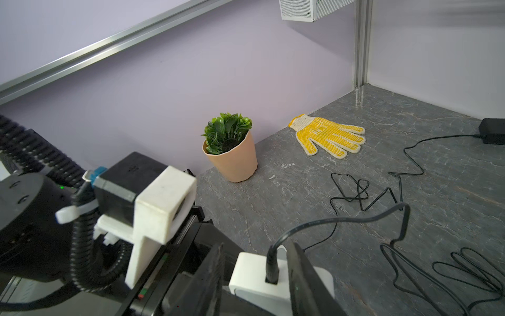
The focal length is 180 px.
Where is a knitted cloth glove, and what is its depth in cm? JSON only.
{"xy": [335, 136], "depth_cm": 50.6}
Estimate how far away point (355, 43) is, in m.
0.617
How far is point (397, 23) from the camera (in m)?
0.503
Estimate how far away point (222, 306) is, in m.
0.123
